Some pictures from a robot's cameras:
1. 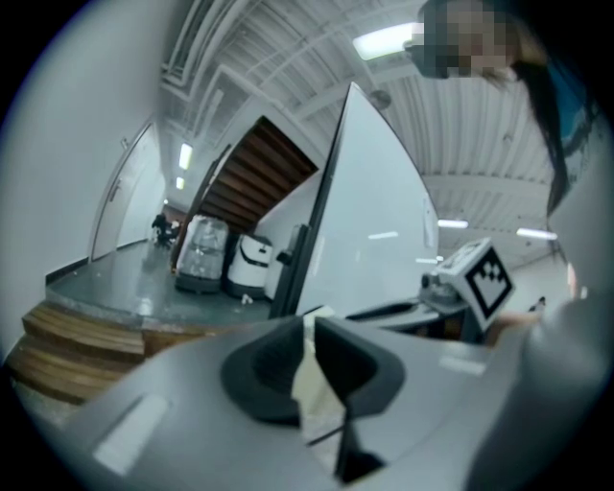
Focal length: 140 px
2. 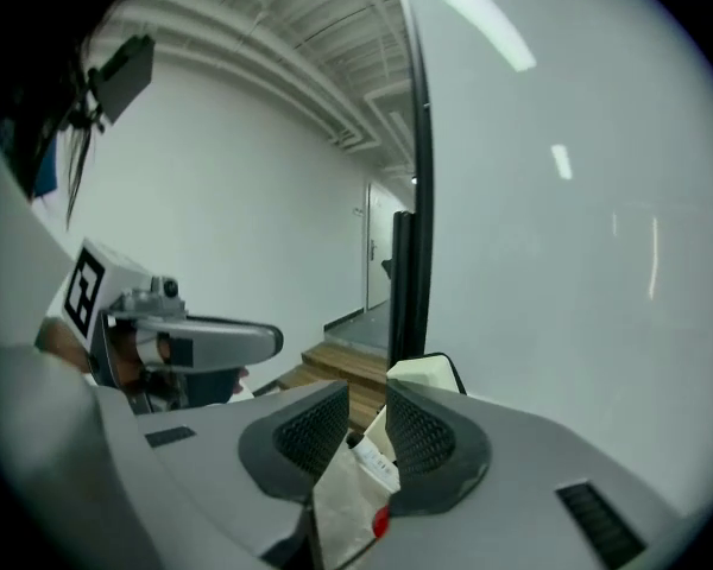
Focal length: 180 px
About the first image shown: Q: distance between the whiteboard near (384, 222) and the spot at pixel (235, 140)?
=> About 9.1 ft apart.
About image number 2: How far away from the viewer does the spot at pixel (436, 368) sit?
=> About 0.4 ft from the camera.
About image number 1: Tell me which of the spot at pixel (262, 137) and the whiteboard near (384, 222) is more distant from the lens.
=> Looks like the spot at pixel (262, 137).
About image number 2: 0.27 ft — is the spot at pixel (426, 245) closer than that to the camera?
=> no
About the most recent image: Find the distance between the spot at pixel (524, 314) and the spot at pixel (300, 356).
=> 6.4 ft or so.
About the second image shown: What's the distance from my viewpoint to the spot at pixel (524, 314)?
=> It's 0.3 ft away.
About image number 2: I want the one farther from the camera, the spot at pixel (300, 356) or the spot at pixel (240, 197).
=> It's the spot at pixel (300, 356).
